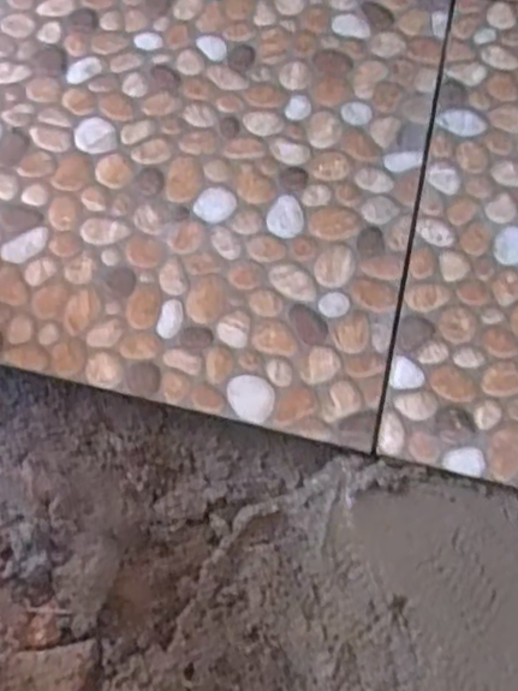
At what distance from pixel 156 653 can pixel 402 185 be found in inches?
14.44

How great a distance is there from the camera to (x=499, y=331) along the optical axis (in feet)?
1.73

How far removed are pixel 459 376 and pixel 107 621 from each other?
283 millimetres

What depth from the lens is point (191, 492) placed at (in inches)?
20.11

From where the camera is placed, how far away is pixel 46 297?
522mm

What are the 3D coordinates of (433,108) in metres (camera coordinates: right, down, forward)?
(0.136, -0.186, 0.586)

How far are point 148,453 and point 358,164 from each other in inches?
10.42

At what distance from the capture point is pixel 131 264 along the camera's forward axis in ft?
1.74

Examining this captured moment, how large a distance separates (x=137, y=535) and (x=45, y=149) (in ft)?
0.95

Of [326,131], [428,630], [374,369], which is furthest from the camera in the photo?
[326,131]

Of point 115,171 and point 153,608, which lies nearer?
point 153,608

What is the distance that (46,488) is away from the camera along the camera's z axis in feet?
1.64

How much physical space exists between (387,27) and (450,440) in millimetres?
344

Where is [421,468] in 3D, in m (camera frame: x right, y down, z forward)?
(0.105, 0.079, 0.496)

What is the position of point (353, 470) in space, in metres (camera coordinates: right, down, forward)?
(0.062, 0.081, 0.498)

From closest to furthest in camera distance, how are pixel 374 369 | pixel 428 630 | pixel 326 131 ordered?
1. pixel 428 630
2. pixel 374 369
3. pixel 326 131

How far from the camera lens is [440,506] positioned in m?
0.49

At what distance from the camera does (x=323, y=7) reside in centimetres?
61.7

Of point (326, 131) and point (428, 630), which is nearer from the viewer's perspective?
point (428, 630)

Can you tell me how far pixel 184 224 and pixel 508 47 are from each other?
1.012ft

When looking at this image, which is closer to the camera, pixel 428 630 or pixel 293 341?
pixel 428 630

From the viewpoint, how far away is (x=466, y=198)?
0.56m

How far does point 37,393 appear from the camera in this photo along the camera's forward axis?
52.6 centimetres
